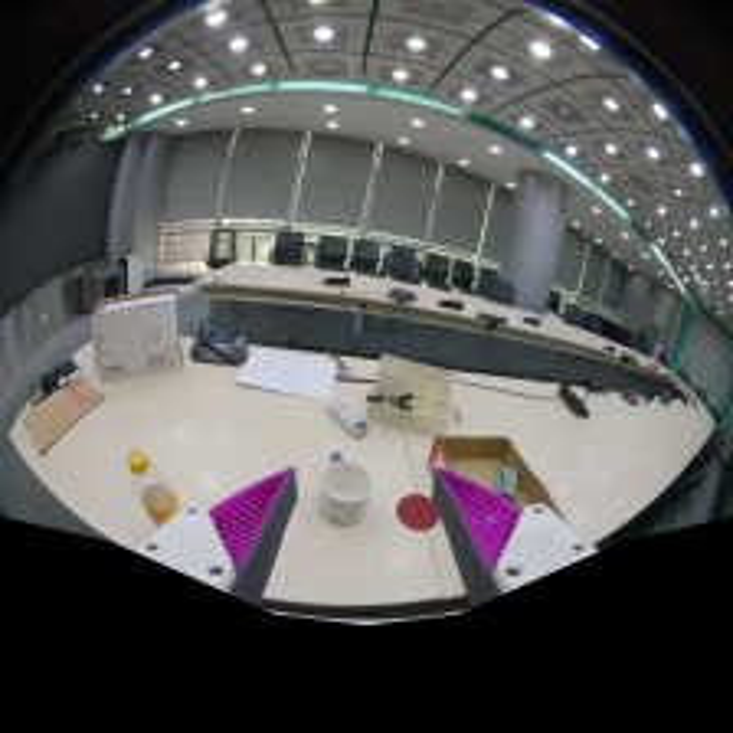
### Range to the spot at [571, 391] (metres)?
1.04 meters

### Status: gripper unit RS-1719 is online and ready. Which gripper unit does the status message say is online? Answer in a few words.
RS-1719

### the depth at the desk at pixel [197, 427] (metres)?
0.60 meters

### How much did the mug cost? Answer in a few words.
Can't tell from the photo.

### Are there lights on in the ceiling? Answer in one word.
Yes

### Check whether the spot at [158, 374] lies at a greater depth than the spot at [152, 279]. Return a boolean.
False

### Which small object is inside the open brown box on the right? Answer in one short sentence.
A small green object is in the open brown box.

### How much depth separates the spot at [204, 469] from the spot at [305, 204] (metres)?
4.09 meters

